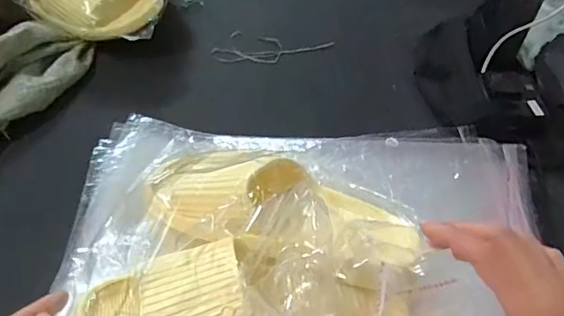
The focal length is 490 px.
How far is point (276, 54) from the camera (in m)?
0.666
